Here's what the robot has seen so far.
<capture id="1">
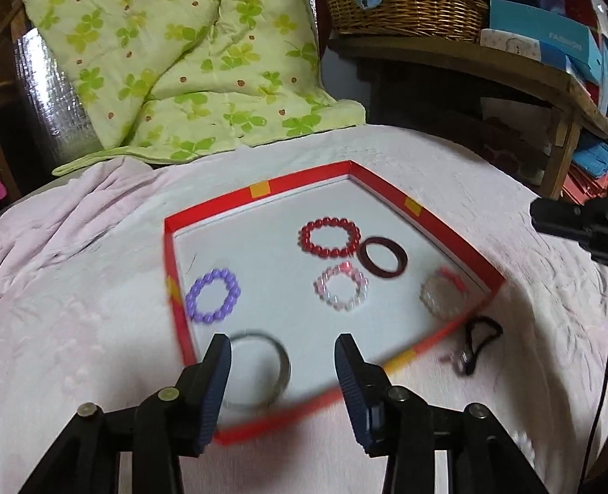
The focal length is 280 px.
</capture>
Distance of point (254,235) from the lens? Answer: about 11.9 in
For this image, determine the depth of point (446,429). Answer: about 2.5 in
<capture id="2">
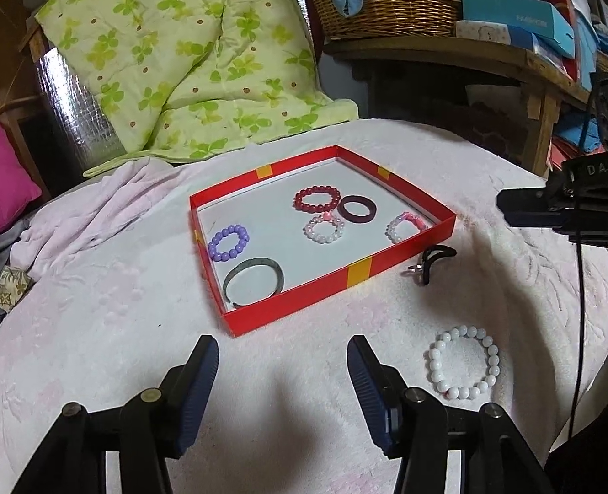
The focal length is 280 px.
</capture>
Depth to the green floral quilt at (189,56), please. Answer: about 26.8 in
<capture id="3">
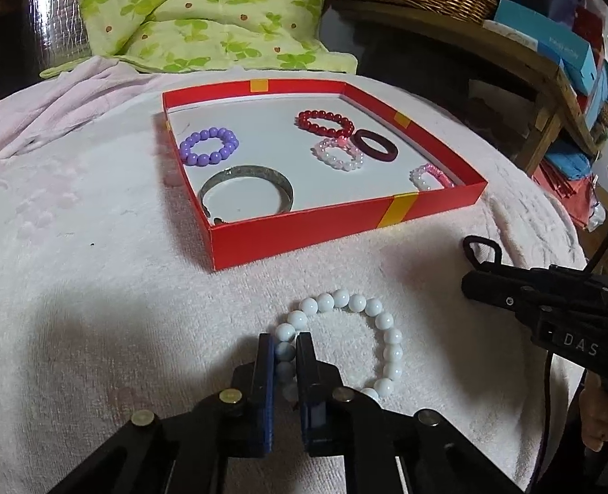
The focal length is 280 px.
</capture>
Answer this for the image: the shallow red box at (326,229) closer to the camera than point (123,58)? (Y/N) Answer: Y
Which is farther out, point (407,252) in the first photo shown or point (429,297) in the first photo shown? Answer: point (407,252) in the first photo shown
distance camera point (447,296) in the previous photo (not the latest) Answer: about 9.2 in
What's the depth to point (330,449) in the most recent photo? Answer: about 2.5 in
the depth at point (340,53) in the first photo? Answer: about 32.6 in
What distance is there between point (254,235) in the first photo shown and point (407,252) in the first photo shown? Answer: about 6.4 in
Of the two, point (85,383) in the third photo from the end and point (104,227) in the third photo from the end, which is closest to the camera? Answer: point (85,383) in the third photo from the end
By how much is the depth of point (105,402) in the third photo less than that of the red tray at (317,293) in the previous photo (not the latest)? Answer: 6.0 in
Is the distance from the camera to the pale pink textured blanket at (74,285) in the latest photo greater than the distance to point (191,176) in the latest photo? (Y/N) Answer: N
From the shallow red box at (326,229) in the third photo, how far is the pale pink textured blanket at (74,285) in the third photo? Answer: about 6.1 in
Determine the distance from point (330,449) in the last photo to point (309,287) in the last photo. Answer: about 3.7 in
